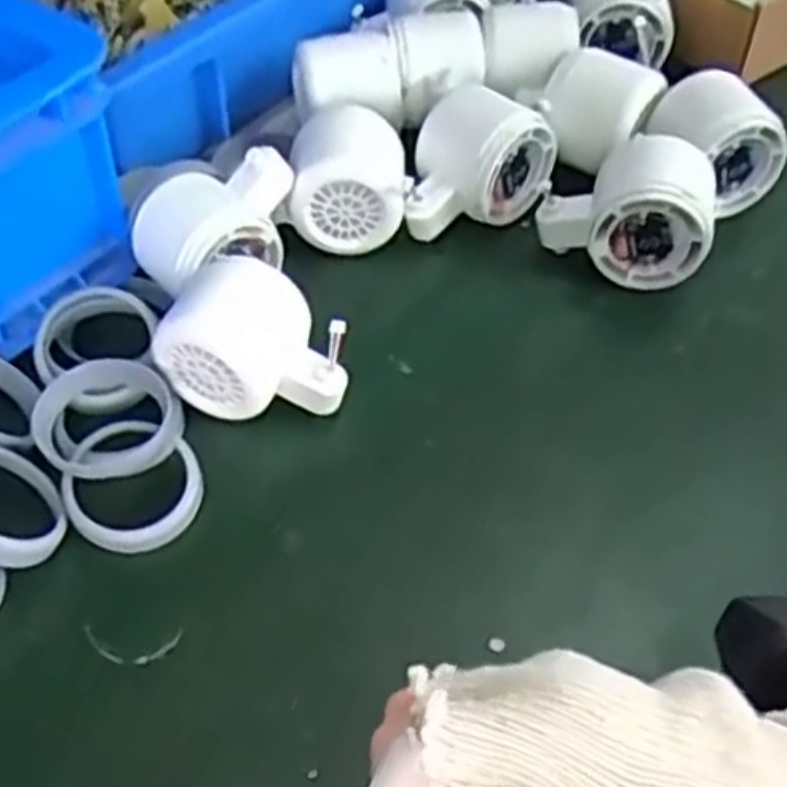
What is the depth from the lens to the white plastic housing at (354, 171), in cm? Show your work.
Opposite edges: (347, 104), (347, 256)
True size across the view: about 7.7 cm
Apparent size = 256 - 104 = 152 px
Focal length: about 1020 px
Depth = focal length * true size / apparent size = 1020 * 7.7 / 152 = 51.7 cm
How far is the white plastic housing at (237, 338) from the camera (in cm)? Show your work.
Opposite edges: (153, 335), (340, 335)
True size across the view: about 8.4 cm
Apparent size = 340 - 153 = 187 px
Depth = focal length * true size / apparent size = 1020 * 8.4 / 187 = 45.8 cm
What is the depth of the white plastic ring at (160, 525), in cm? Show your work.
Opposite edges: (67, 518), (203, 474)
True size across the view: about 6.1 cm
Apparent size = sqrt((203 - 67)^2 + (518 - 474)^2) = 143 px
Depth = focal length * true size / apparent size = 1020 * 6.1 / 143 = 43.5 cm
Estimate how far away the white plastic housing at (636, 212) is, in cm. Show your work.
Opposite edges: (534, 215), (716, 214)
True size across the view: about 8.9 cm
Apparent size = sqrt((716 - 534)^2 + (215 - 214)^2) = 182 px
Depth = focal length * true size / apparent size = 1020 * 8.9 / 182 = 49.9 cm
